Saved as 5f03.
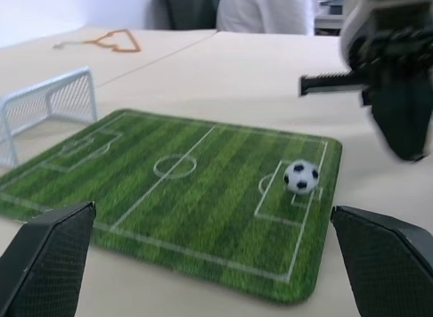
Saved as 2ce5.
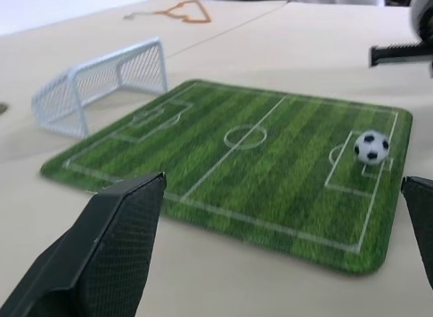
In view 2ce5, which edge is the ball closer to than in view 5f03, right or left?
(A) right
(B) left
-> A
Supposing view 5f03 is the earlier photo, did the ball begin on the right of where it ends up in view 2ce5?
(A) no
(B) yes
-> A
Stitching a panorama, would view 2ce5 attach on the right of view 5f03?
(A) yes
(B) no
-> B
